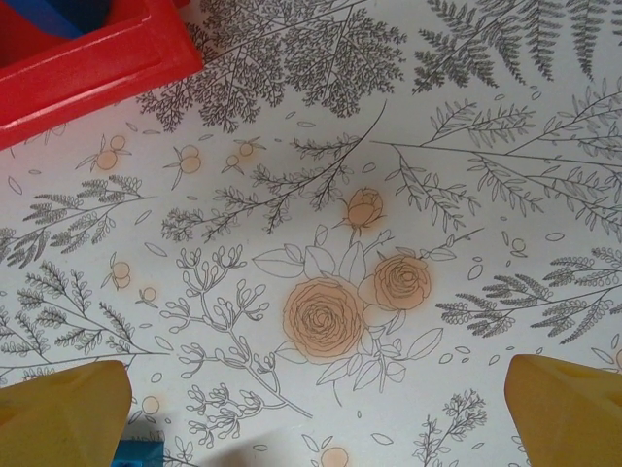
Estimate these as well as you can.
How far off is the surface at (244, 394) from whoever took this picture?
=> 184 mm or so.
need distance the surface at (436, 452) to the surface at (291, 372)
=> ~76 mm
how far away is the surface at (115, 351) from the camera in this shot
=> I'd say 193 mm.
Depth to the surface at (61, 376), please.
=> The depth is 82 mm.
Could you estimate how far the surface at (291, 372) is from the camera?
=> Somewhere near 182 mm.
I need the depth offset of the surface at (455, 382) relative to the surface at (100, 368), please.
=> 89 mm farther.
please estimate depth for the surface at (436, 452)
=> 171 mm.
